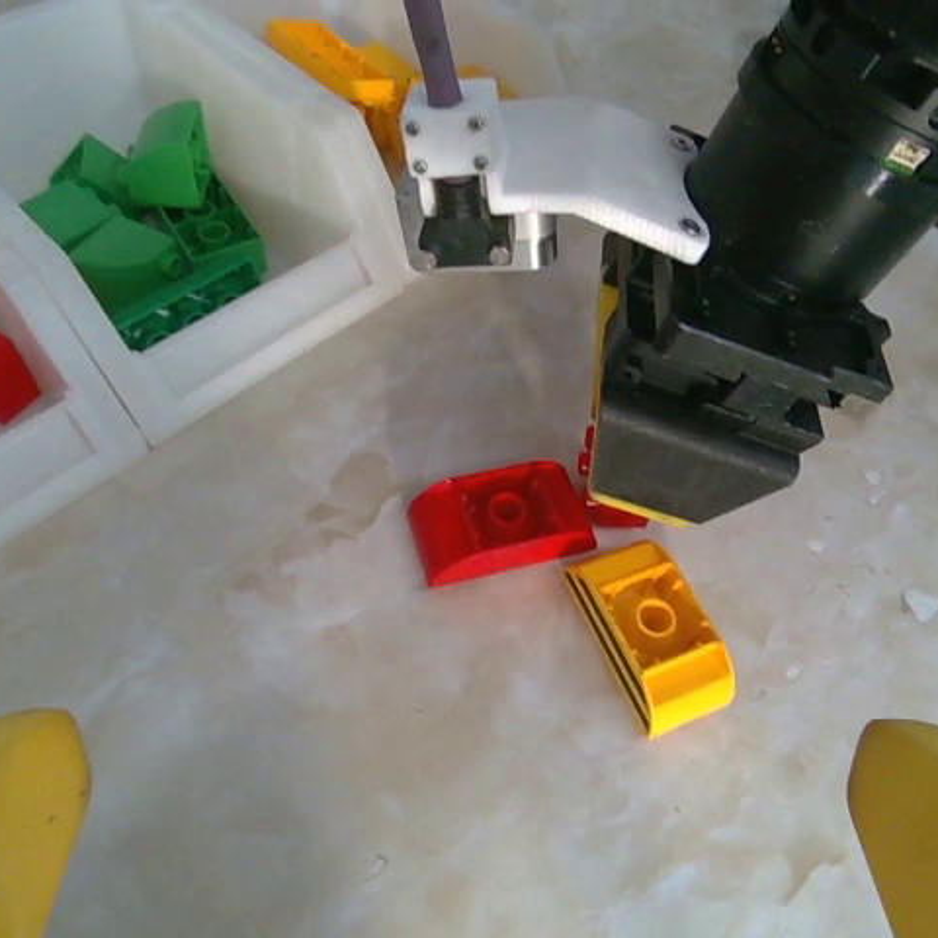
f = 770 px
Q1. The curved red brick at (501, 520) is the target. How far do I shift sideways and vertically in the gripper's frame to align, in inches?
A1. 0.5 inches right and 2.4 inches down

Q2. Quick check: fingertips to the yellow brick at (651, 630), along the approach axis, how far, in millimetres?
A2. 134 millimetres

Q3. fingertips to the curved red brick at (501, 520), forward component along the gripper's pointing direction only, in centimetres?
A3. 16.6 centimetres

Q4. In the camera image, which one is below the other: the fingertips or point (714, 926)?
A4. Point (714, 926)

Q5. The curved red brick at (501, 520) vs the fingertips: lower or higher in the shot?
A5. Higher

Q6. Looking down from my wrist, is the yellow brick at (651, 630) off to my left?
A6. No

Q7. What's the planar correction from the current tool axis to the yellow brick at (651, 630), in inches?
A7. 2.4 inches right and 3.3 inches down

